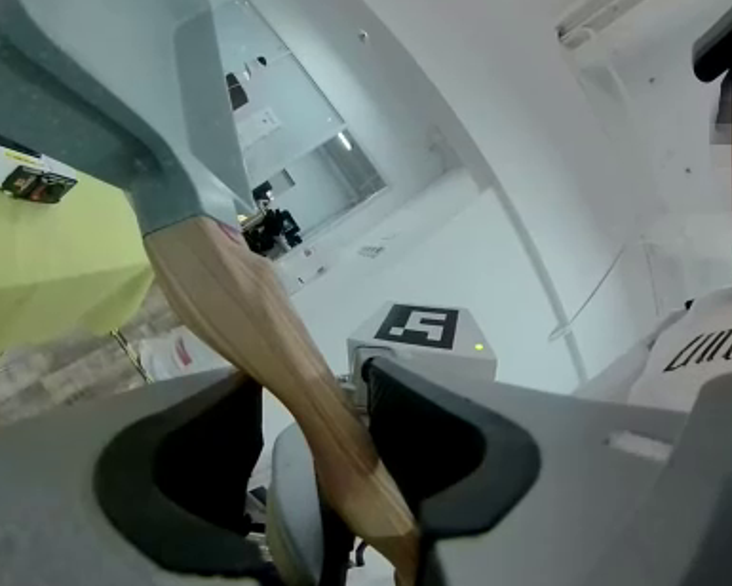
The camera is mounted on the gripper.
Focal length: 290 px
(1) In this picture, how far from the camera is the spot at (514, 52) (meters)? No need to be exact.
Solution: ~1.43 m.
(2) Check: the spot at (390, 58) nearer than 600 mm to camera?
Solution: Nope.
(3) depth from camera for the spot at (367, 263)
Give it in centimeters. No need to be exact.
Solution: ~188 cm.
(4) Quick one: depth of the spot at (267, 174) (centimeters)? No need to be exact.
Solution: ~305 cm.
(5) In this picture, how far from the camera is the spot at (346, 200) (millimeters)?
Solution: ~6611 mm.
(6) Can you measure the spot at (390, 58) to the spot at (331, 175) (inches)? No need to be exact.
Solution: ~207 in.
